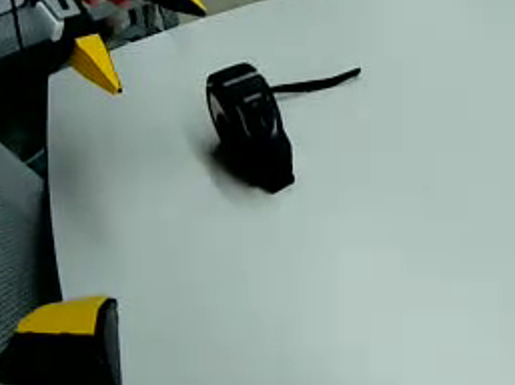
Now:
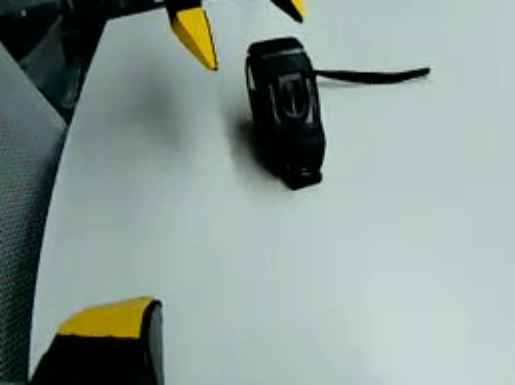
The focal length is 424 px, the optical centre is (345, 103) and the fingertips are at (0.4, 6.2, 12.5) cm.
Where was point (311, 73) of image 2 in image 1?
[268, 90]
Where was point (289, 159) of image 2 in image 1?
[261, 168]
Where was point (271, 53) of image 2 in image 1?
[231, 79]
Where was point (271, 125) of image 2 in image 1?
[241, 141]
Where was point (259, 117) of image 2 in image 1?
[227, 136]
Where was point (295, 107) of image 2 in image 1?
[264, 122]
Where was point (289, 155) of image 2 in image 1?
[260, 165]
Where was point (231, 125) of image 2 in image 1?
[199, 149]
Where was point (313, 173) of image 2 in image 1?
[286, 176]
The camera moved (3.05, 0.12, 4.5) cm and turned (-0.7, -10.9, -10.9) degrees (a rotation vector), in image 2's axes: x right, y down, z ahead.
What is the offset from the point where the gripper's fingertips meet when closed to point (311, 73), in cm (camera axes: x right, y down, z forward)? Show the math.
In image 1: (268, 90)
Lens distortion: small
Corrected for the turn = (268, 90) rotated by (0.7, 10.9, 10.9) degrees = (353, 79)
Disparity in x = 353 - 311 = 42 px
Pixels from centre = 353 - 345 = 8 px
Depth = (focal length × move right - pixels from centre × move ahead) / disparity = (424 × 3.05 - 8 × 4.5) / 42 = (1293.2 - 36) / 42 = 1257.2 / 42 = 29.9 cm
Right of the camera = (x - centre x) × depth / focal length = (311 - 345) × 29.9 / 424 = -2.4 cm
Down from the camera = (y - centre y) × depth / focal length = (73 - 103) × 29.9 / 424 = -2.1 cm
Offset = (right, down, depth) - fingertips = (-2.4, -2.1, 29.9) - (0.4, 6.2, 12.5) = (-2.8, -8.3, 17.4) cm
Would closing now pinch that exact spot? no
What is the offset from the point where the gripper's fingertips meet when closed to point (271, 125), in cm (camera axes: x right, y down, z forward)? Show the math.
In image 1: (241, 141)
Lens distortion: small
Corrected for the turn = (241, 141) rotated by (0.7, 10.9, 10.9) degrees = (319, 123)
Disparity in x = 319 - 271 = 48 px
Pixels from centre = 319 - 345 = -26 px
Depth = (focal length × move right - pixels from centre × move ahead) / disparity = (424 × 3.05 - (-26) × 4.5) / 48 = (1293.2 - (-117)) / 48 = 1410.2 / 48 = 29.4 cm
Right of the camera = (x - centre x) × depth / focal length = (271 - 345) × 29.4 / 424 = -5.1 cm
Down from the camera = (y - centre y) × depth / focal length = (125 - 103) × 29.4 / 424 = 1.5 cm
Offset = (right, down, depth) - fingertips = (-5.1, 1.5, 29.4) - (0.4, 6.2, 12.5) = (-5.5, -4.7, 16.9) cm
Would closing now pinch that exact spot? no
